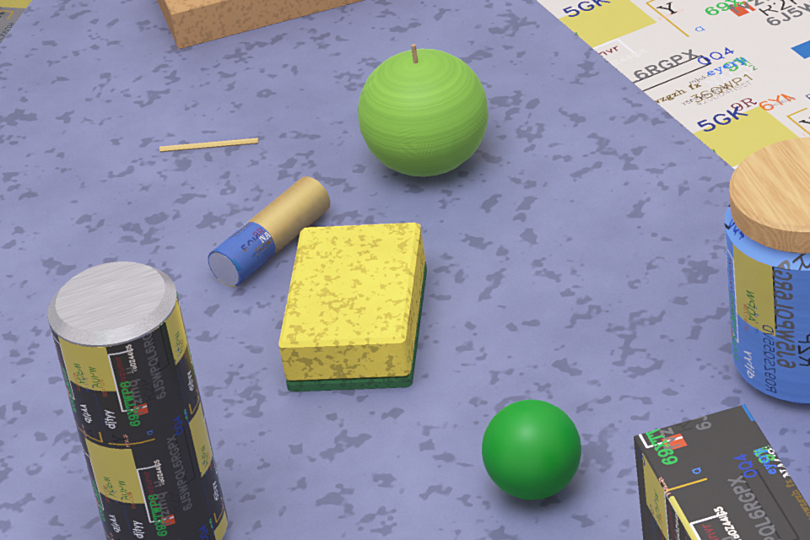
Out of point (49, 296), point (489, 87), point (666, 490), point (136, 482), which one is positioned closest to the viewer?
point (666, 490)

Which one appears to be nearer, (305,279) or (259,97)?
(305,279)

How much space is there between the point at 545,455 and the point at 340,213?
0.25m

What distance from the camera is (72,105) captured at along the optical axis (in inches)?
55.77

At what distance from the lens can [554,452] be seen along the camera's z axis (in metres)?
1.10

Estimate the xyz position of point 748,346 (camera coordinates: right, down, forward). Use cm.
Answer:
(15.1, 3.4, 114.2)

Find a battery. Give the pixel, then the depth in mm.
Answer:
(268, 231), 1272 mm

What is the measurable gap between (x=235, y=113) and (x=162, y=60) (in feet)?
0.25

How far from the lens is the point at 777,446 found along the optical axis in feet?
3.71

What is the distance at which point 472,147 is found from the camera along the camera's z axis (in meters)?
1.30

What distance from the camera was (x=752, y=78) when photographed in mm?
1356

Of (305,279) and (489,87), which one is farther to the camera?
(489,87)

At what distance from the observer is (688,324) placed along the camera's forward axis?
3.950ft

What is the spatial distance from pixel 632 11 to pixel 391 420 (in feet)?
1.14

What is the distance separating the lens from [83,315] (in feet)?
3.43

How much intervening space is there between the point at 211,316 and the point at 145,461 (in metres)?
0.19

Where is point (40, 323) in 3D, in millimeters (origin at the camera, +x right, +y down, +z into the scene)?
(-177, 26, 1266)

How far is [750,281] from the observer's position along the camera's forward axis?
111.6 cm
